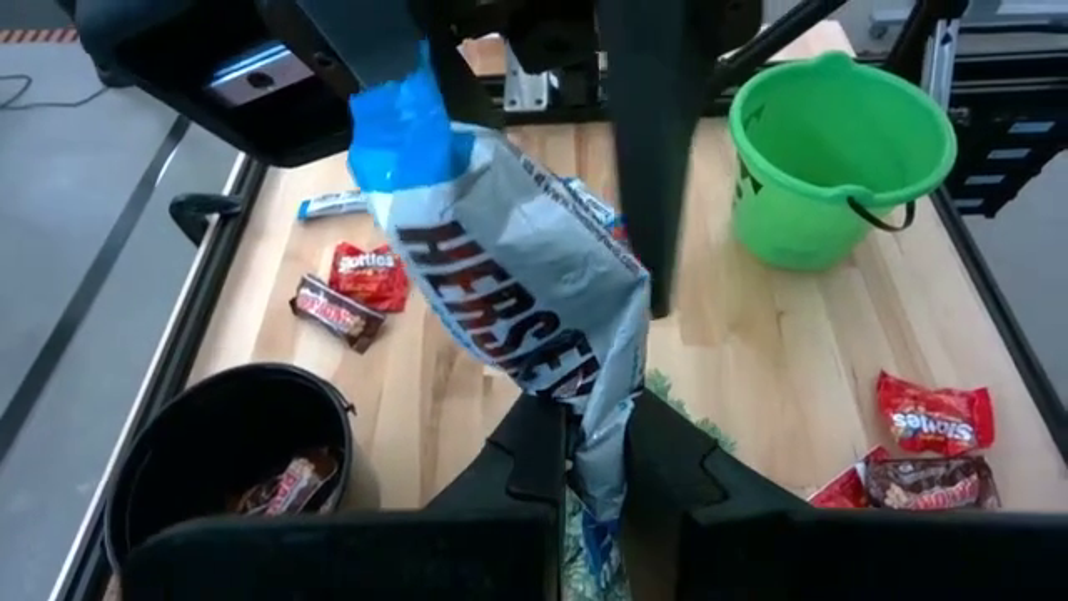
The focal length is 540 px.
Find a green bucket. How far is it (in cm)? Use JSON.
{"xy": [840, 131], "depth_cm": 49.4}
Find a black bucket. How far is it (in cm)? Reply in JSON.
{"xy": [264, 411], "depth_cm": 39.1}
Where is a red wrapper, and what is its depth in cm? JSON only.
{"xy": [940, 419], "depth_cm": 41.4}
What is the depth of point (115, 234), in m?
1.729
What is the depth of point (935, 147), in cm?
42.1
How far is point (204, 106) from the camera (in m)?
0.135
